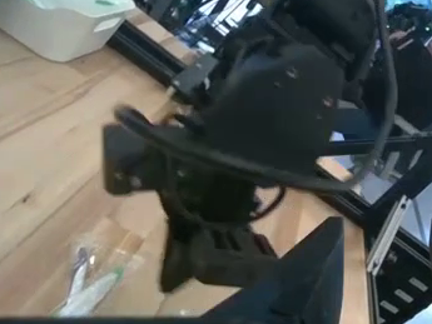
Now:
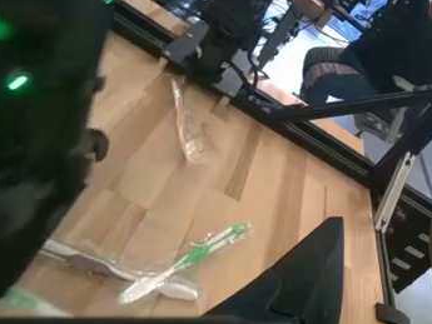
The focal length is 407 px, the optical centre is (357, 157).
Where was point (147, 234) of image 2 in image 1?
[141, 265]
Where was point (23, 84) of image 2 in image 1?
moved
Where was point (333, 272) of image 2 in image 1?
on the gripper
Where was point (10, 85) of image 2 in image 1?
moved
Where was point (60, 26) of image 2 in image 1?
moved
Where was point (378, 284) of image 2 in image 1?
out of view
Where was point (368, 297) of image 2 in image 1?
out of view
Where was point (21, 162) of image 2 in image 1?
moved
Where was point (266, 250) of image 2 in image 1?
hidden
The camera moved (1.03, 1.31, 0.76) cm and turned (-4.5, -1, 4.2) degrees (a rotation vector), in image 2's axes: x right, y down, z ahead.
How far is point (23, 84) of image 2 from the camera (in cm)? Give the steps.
In image 1: it moved, so can't triangulate
Estimated depth ≈ 19.9 cm
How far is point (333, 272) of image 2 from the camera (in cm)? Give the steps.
In image 1: it moves with the camera, so can't triangulate
Estimated depth ≈ 7.8 cm
